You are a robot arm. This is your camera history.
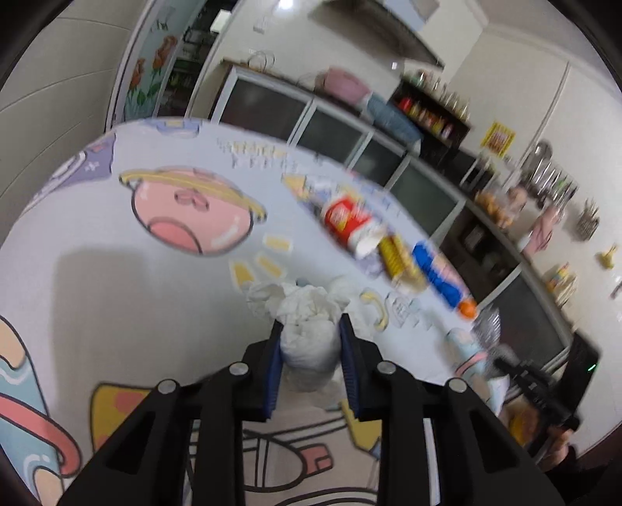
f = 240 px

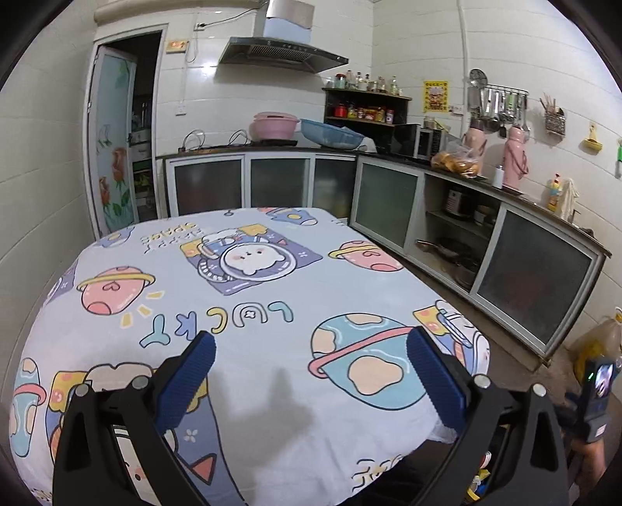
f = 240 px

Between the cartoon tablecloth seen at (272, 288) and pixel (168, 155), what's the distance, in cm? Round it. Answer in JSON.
{"estimate_cm": 122}
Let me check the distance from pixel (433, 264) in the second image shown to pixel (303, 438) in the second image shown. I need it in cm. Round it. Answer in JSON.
{"estimate_cm": 148}
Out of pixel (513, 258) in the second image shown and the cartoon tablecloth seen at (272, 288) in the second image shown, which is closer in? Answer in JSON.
{"estimate": "cartoon tablecloth seen at (272, 288) in the second image shown"}
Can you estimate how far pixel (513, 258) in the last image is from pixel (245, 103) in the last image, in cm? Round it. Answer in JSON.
{"estimate_cm": 217}
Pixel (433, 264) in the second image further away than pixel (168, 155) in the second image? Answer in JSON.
{"estimate": true}
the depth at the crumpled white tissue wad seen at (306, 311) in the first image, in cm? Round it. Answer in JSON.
{"estimate_cm": 12}
